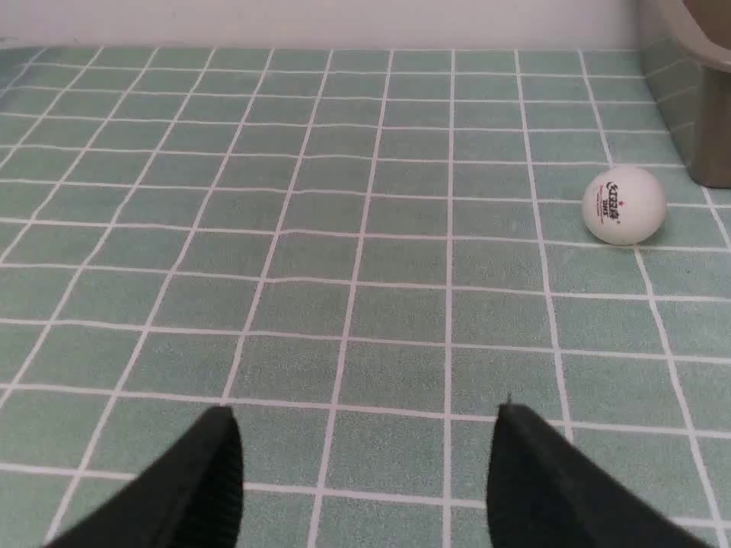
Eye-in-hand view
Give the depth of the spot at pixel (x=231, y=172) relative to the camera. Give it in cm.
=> 42.7 cm
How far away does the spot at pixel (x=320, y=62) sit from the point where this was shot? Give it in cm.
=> 54.1 cm
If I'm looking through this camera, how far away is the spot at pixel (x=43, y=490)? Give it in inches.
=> 10.3 in
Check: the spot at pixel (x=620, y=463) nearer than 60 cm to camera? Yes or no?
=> yes
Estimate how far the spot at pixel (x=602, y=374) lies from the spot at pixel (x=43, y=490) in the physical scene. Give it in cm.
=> 23.3 cm
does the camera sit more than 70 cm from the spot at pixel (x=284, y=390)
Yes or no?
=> no
